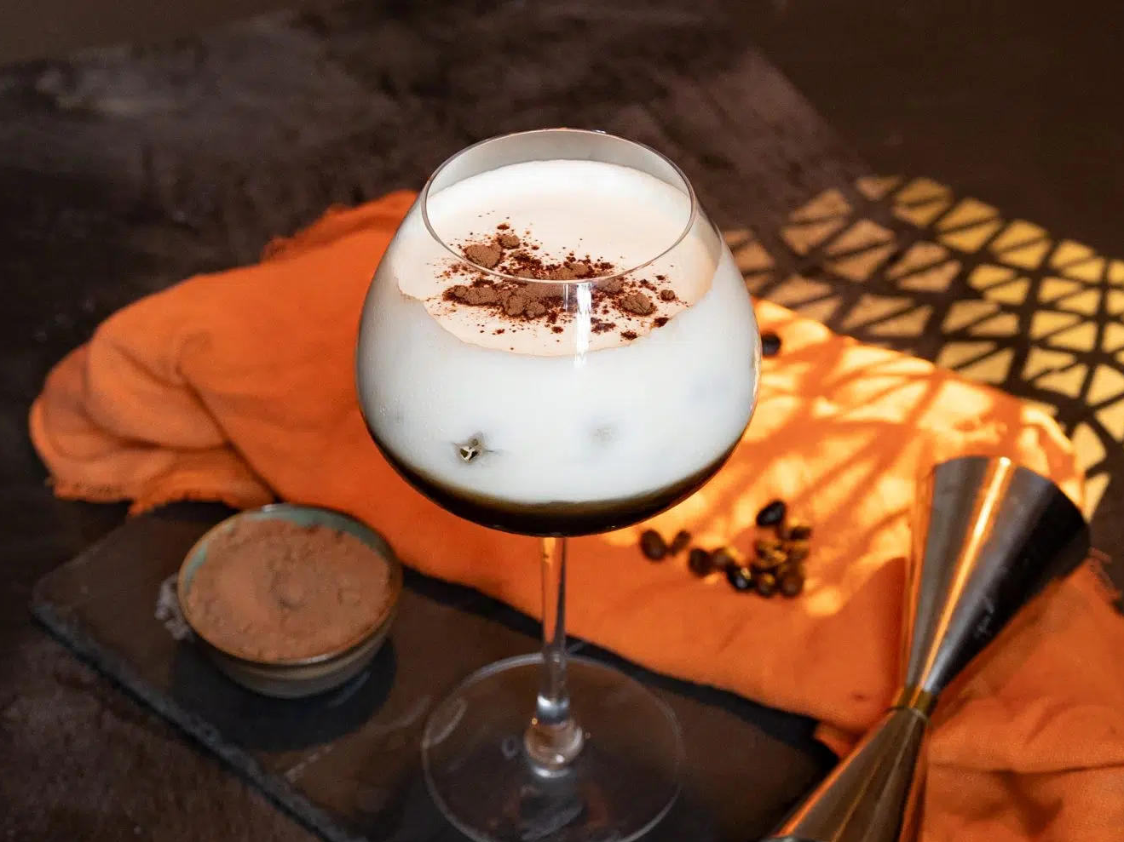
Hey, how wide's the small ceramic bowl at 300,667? roughly 6.0 cm
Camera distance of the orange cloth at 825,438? roughly 69.5 cm
